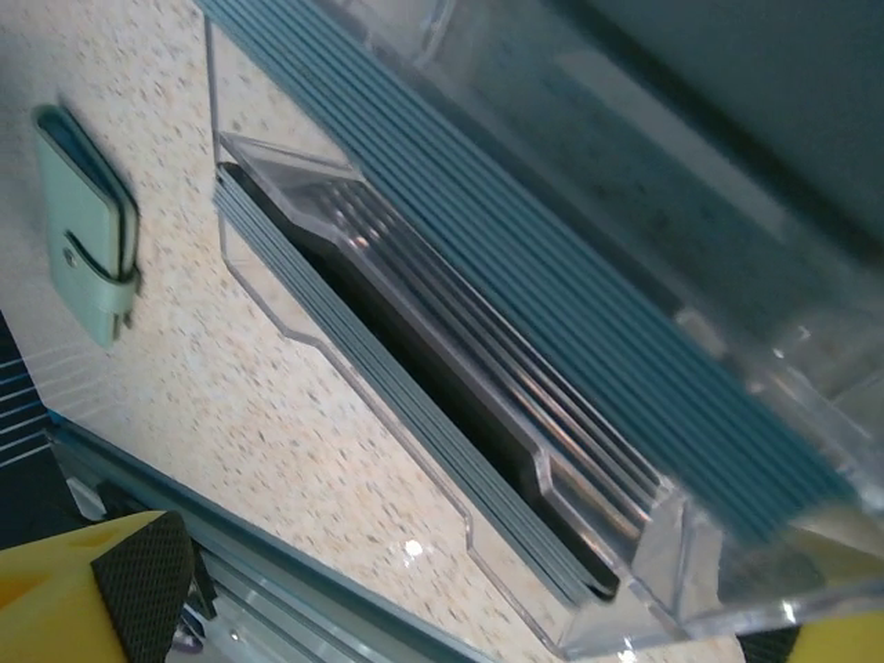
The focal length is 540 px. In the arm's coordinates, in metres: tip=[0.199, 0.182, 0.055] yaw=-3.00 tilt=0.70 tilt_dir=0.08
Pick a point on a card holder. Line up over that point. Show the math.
Card holder: at (90, 207)
Where the gripper would land: (582, 419)
Gap right in the image ≈ -0.239 m
Gap up in the image ≈ 0.025 m
Image right, in the arm's axes = (cos(yaw), sin(yaw)) = (cos(-3.00), sin(-3.00)) = (-0.990, -0.141)
Image up, in the arm's axes = (-sin(yaw), cos(yaw)) = (0.141, -0.990)
Move = gap right * image right + gap up * image up = -0.239 * (-0.990, -0.141) + 0.025 * (0.141, -0.990) = (0.240, 0.009) m
New position = tip + move = (0.199, 0.182) + (0.240, 0.009) = (0.439, 0.191) m
Length of the move = sqrt(0.240^2 + 0.009^2) = 0.240 m
Lined up before the move (within 0.02 m)? 0.240 >= 0.02, so no
